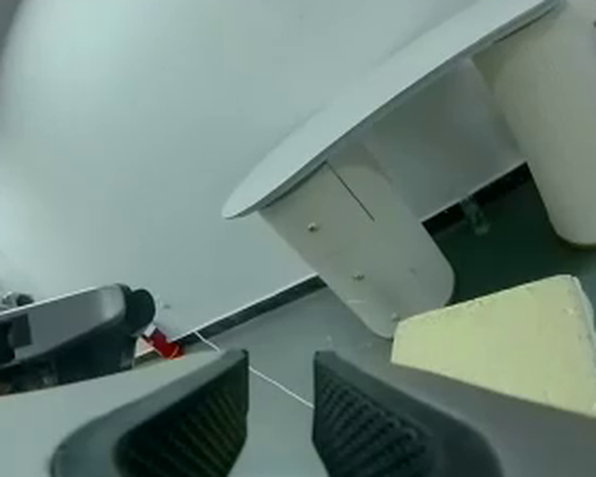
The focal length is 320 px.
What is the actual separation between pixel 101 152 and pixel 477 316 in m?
1.801

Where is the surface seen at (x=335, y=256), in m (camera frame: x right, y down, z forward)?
(0.110, 0.054, 0.948)

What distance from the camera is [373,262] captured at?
0.958m

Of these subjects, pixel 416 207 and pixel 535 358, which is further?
pixel 416 207

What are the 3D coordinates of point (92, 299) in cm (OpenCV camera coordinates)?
(-12.0, 3.8, 16.9)

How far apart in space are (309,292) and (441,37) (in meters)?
1.355

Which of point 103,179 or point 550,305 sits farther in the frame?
point 103,179

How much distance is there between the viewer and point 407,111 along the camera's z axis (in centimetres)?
115.3

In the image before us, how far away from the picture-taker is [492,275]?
1.067 m

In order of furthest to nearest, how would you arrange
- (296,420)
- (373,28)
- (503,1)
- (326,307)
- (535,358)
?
(326,307) > (296,420) > (373,28) > (503,1) > (535,358)

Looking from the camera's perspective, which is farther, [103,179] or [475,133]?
[103,179]

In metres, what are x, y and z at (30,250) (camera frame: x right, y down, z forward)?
(-2.166, 0.148, 2.147)

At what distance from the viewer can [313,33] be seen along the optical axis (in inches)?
38.57

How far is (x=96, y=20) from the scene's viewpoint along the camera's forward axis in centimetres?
113.1

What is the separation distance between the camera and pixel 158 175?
4.956 ft

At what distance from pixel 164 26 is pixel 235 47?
13.89 inches

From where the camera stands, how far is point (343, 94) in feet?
3.575

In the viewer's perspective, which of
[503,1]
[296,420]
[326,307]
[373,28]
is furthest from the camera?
[326,307]

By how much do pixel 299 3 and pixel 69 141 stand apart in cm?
146.9

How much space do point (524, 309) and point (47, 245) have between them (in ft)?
9.053

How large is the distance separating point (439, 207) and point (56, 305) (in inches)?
56.42

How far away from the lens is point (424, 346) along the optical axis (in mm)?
593

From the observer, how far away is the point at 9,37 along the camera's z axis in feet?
3.977
